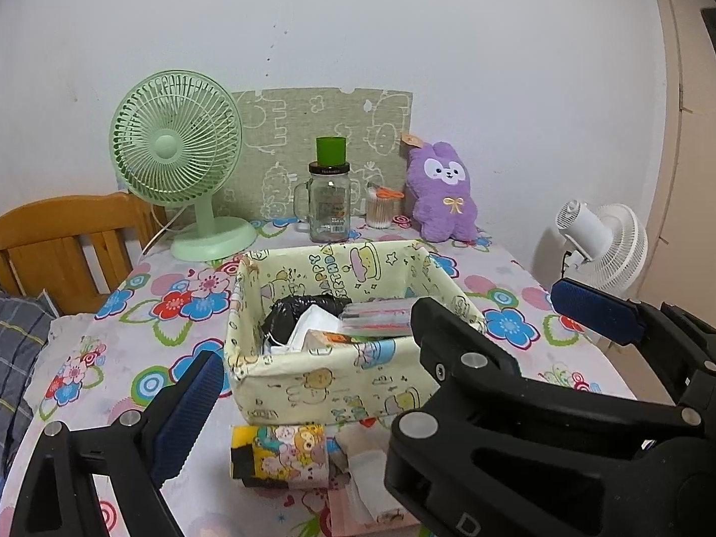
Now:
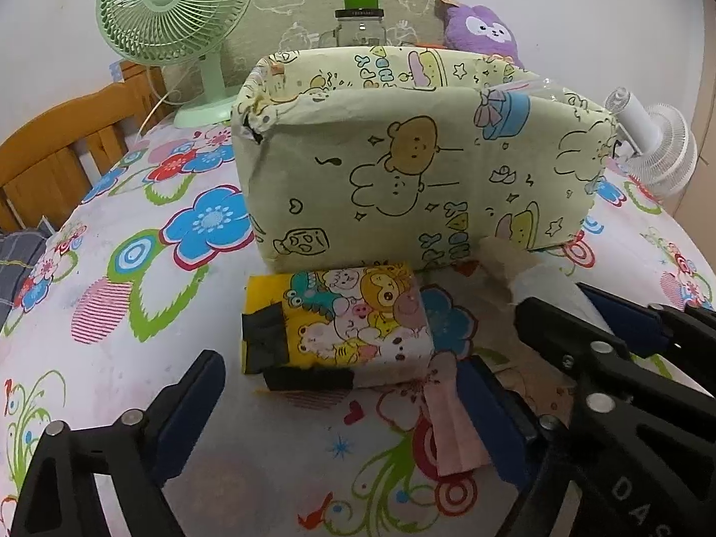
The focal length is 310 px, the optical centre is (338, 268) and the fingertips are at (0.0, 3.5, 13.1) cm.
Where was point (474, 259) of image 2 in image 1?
[373, 417]
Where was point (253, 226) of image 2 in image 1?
[236, 403]
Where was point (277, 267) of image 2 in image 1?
[250, 422]
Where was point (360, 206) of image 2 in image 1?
[293, 401]
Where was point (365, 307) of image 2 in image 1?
[295, 450]
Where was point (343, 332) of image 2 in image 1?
[283, 462]
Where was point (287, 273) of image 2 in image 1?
[256, 425]
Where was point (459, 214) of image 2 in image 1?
[354, 400]
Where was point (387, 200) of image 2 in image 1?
[308, 398]
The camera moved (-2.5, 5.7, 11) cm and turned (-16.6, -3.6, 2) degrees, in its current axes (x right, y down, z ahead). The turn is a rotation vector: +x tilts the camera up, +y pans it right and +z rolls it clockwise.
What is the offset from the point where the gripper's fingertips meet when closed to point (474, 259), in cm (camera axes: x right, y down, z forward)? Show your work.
In image 1: (373, 417)
Lens distortion: small
With the camera's turn undone = (373, 417) rotated by (16.6, 3.6, -2) degrees = (392, 317)
Disparity in x = 392 - 474 = -82 px
Pixels from centre = 392 - 338 = 54 px
Depth = (focal length * move right - pixels from centre * move ahead) / disparity = (310 * (-2.5) - 54 * 11) / (-82) = (-775 - 594) / (-82) = -1369 / (-82) = 16.7 cm
Right of the camera ≈ 7.8 cm
Down from the camera ≈ -0.5 cm
From the fingertips = (right, down, depth) - fingertips = (7.8, -0.5, 16.7) - (0.0, 3.5, 13.1) = (7.8, -4.0, 3.6) cm
If I closed now, would that point be between the fingertips? no
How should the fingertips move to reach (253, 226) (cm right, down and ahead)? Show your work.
In image 1: (236, 403)
Lens distortion: too large to triangulate
Depth by eye ≈ 12.5 cm
Right of the camera = (x - centre x) * depth / focal length = (253 - 338) * 12.5 / 310 = -3.4 cm
Down from the camera = (y - centre y) * depth / focal length = (226 - 268) * 12.5 / 310 = -1.7 cm
From the fingertips = (right, down, depth) - fingertips = (-3.4, -1.7, 12.5) - (0.0, 3.5, 13.1) = (-3.4, -5.2, -0.6) cm
If I closed now, would that point be between the fingertips? no
